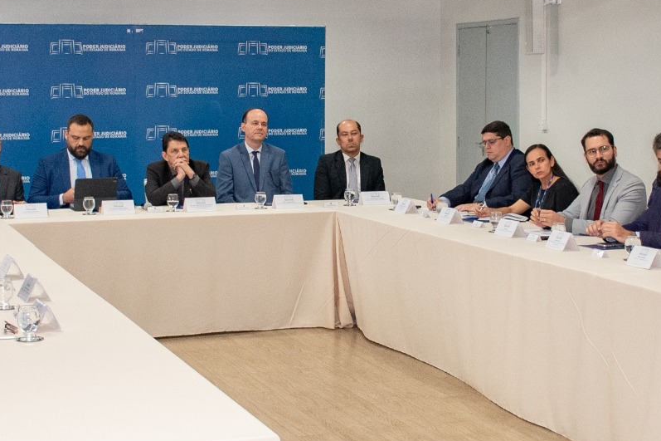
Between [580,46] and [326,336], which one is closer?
[326,336]

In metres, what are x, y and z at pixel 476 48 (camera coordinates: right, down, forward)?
(1.26, -1.48, 10.00)

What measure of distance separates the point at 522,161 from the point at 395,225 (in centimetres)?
111

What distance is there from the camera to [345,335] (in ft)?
21.6

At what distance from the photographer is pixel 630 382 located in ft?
13.1

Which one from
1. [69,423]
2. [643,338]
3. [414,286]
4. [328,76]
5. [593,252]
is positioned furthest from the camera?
[328,76]

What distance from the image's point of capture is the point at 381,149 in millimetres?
10606

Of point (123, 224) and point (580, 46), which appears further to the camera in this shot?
point (580, 46)

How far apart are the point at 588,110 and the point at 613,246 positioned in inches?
137

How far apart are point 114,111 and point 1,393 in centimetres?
706

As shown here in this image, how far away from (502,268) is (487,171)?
2.08 m

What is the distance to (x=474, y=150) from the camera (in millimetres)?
10149

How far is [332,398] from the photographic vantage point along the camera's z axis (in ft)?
17.1

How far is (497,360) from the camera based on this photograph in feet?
16.3

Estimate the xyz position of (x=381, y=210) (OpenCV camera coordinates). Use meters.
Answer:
(0.29, -0.06, 6.67)

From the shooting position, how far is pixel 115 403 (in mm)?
2503

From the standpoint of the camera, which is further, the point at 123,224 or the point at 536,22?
the point at 536,22

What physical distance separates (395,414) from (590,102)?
408 cm

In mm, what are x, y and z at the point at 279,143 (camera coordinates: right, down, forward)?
(-427, -656, 9941)

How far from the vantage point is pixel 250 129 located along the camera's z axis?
721cm

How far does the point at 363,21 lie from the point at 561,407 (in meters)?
6.52

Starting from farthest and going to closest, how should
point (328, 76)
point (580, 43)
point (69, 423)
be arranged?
point (328, 76)
point (580, 43)
point (69, 423)

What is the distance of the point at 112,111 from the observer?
9.47 metres
